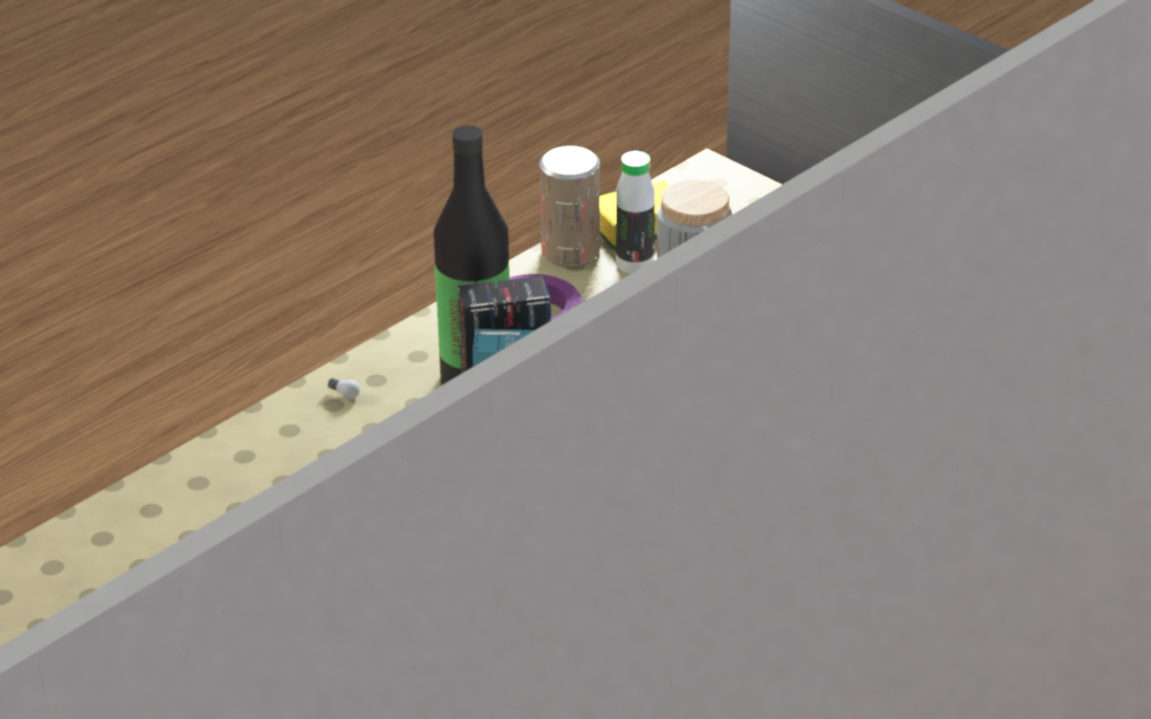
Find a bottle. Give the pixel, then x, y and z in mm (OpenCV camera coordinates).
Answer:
(635, 214), at (65, -159, 2915)

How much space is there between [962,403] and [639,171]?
66.3cm

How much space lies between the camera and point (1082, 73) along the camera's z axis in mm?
2249

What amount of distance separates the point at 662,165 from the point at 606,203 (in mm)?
1420

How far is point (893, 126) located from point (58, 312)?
2.257m

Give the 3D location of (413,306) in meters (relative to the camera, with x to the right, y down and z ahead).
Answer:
(-0.249, -0.081, 4.093)

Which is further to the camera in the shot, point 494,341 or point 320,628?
point 494,341

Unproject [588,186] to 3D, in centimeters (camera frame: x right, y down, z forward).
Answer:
(1.4, -18.9, 291.4)

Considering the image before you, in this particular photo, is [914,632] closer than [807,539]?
No

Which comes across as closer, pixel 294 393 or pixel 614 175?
pixel 294 393

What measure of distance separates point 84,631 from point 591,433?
0.453m

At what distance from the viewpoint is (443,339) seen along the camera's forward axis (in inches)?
108.02

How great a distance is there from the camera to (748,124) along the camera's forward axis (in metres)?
3.181

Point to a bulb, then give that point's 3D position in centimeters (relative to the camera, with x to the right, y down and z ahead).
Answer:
(344, 387), at (-23.9, 2.9, 276.3)

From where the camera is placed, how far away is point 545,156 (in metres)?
2.931

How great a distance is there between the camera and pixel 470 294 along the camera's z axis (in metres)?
2.598

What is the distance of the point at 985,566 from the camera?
2.503 m

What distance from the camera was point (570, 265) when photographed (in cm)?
296.6

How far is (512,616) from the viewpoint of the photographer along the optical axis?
6.417 feet
